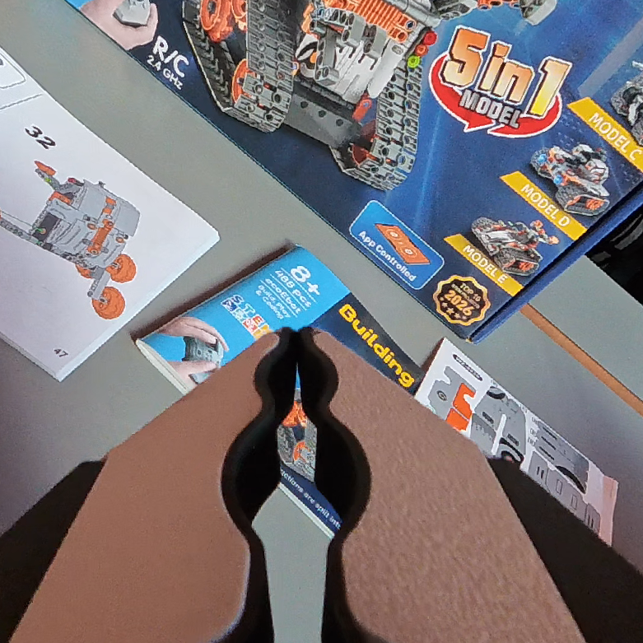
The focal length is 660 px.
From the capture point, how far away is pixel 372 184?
361 mm

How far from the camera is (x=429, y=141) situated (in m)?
0.340

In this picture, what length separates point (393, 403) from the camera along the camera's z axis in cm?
10.7

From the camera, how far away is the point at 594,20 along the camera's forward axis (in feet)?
0.963

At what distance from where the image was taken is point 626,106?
303 millimetres

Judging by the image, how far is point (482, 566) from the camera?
76 mm

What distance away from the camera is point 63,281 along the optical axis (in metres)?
0.249
